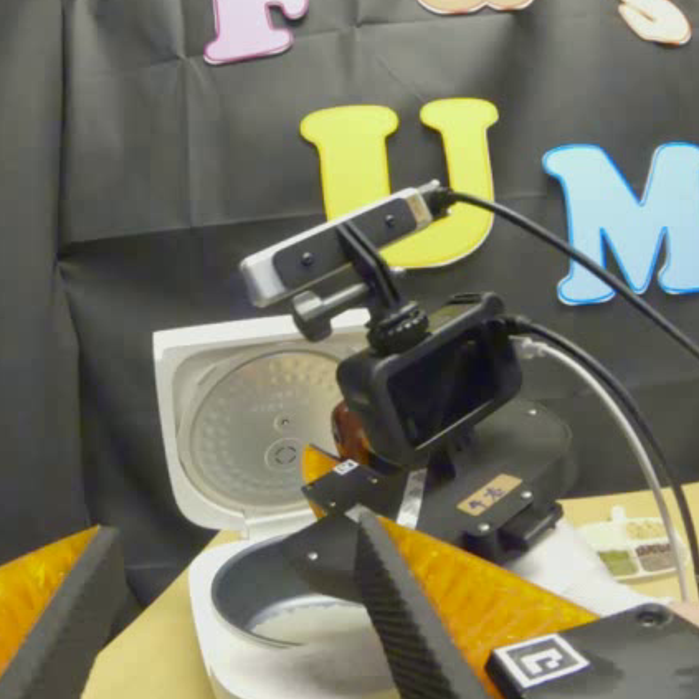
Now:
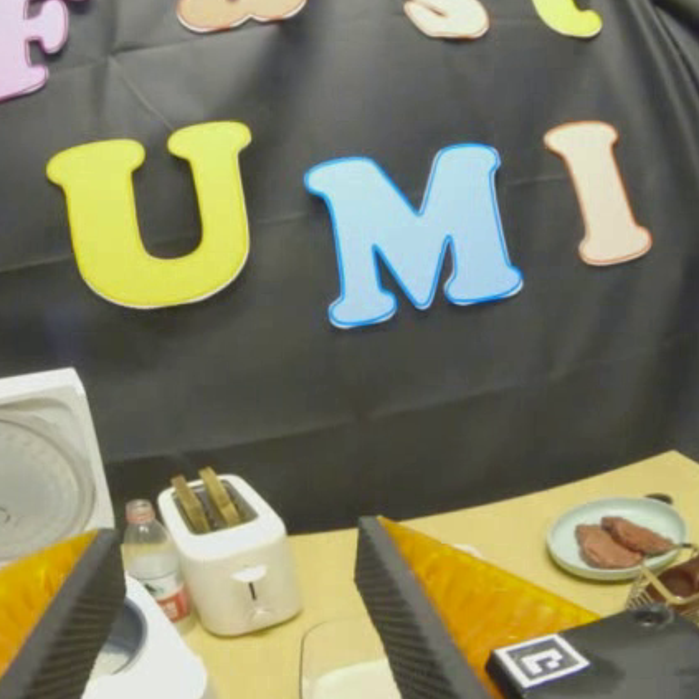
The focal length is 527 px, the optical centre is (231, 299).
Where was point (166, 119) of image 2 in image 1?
[416, 91]
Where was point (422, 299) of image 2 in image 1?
[638, 285]
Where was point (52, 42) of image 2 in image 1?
[292, 8]
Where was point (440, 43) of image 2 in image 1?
[652, 46]
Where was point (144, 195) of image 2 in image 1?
[397, 161]
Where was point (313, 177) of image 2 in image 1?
[550, 159]
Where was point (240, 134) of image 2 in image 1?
[488, 112]
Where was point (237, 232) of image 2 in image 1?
[484, 203]
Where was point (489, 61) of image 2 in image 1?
[693, 67]
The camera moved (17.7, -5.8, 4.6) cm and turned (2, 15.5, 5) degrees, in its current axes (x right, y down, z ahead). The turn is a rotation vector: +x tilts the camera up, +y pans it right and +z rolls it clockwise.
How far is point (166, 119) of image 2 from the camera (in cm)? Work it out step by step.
Match in image 1: (416, 91)
Lens distortion: too large to triangulate
Depth by eye ≈ 89.0 cm
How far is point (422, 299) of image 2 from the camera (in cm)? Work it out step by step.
Match in image 1: (638, 285)
Lens distortion: too large to triangulate
Depth by eye ≈ 87.2 cm
